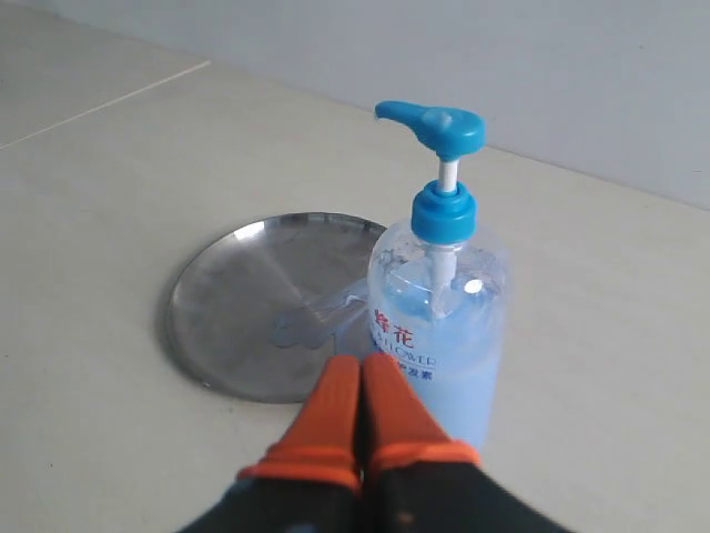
Is the plate at (227, 311) nearer to the camera than the bottle at (438, 311), or the other way round?
Options: the plate | the bottle
the bottle
How much more distant from the viewpoint is the spot at pixel (17, 163) than the spot at pixel (600, 24)?
Options: 361 mm | 190 mm | 100 mm
190 mm
i need the depth for the soap at (446, 333)
Options: 309 mm | 635 mm | 1304 mm | 150 mm
309 mm
Compute the depth of the spot at pixel (234, 212) in camera coordinates.
Options: 673 mm | 2570 mm | 1315 mm
673 mm
